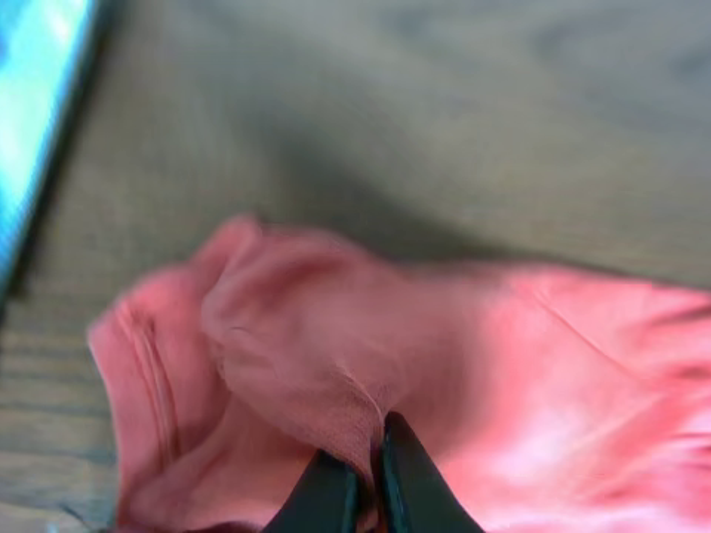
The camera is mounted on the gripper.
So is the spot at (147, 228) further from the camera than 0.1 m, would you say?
Yes
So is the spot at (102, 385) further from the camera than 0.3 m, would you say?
No
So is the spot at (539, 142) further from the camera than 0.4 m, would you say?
No
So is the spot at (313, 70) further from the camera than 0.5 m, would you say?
No
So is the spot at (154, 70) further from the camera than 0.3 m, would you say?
No
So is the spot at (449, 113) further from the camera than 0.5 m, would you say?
No
